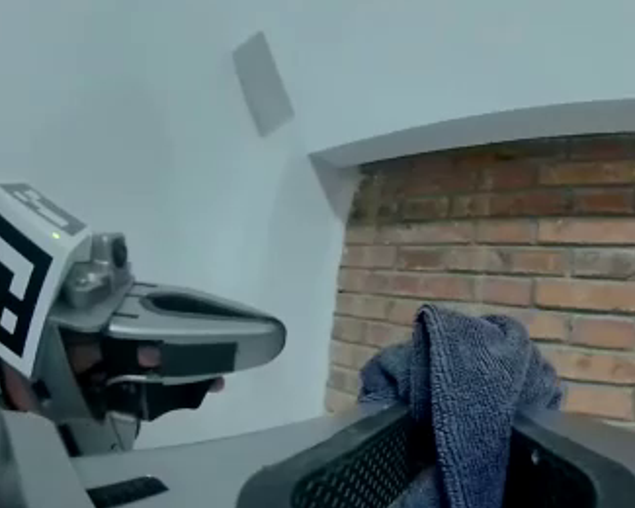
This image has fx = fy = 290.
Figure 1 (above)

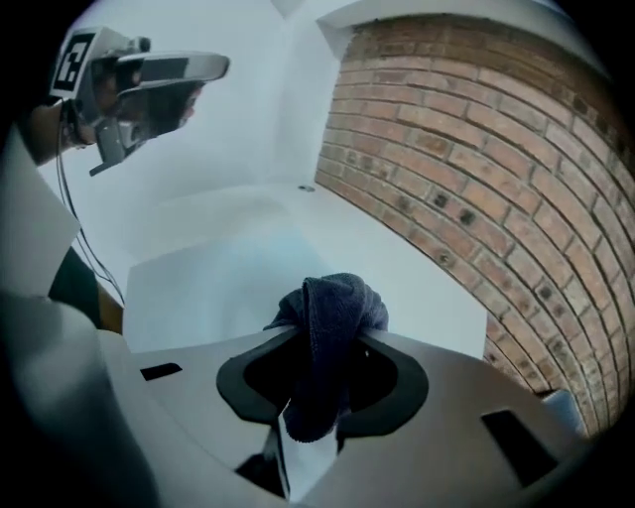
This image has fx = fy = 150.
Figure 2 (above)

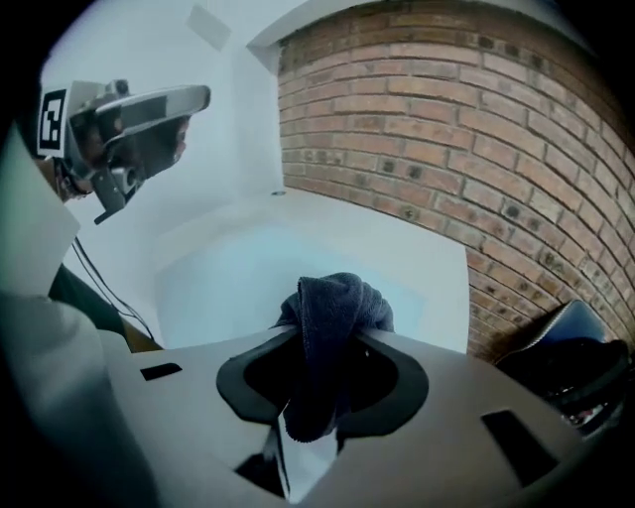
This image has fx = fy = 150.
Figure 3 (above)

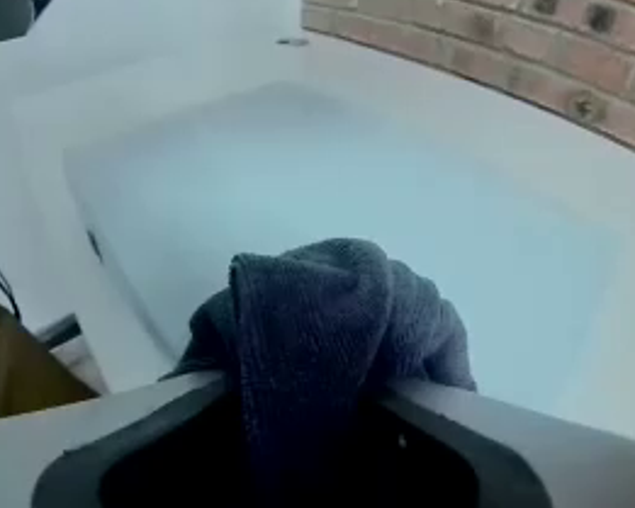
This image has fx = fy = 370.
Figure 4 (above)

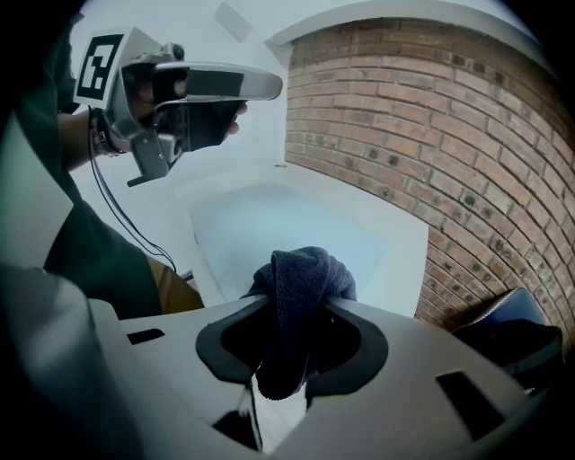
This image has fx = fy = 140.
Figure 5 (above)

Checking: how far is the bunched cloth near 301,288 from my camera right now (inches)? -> Maybe 3.4 inches.
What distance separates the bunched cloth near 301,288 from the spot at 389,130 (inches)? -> I'd say 21.8 inches.
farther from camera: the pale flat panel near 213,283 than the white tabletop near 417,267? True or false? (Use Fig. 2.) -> False
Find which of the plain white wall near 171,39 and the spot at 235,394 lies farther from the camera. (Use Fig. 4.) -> The farther one is the plain white wall near 171,39.
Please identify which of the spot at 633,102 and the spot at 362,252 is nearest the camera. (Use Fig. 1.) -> I'd say the spot at 633,102.
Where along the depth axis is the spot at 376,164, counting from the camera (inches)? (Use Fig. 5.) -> Its depth is about 16.8 inches.
